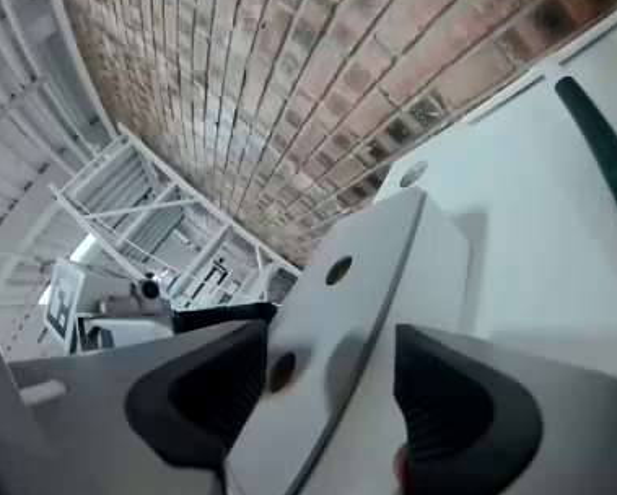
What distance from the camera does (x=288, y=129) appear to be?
1.779ft

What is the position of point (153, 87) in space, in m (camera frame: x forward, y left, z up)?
(0.720, 0.588, 0.561)

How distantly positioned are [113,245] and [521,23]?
171.5 centimetres

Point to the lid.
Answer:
(345, 284)

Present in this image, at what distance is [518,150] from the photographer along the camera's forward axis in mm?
162

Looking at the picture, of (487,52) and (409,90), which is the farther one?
(409,90)

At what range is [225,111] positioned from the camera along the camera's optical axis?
617 mm

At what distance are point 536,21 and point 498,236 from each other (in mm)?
260

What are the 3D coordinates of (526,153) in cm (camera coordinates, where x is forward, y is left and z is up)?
(15.3, -18.5, 7.4)

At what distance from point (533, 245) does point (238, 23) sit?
558 millimetres

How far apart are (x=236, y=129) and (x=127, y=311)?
63.7cm

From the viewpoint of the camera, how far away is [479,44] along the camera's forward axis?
194mm

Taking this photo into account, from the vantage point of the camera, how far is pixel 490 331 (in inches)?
4.78

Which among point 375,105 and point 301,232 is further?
point 301,232

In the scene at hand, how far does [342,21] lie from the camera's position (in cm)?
26.5

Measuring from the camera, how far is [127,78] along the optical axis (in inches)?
30.66

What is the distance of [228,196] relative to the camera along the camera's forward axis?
1.210 m

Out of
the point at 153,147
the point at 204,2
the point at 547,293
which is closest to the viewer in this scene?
the point at 547,293
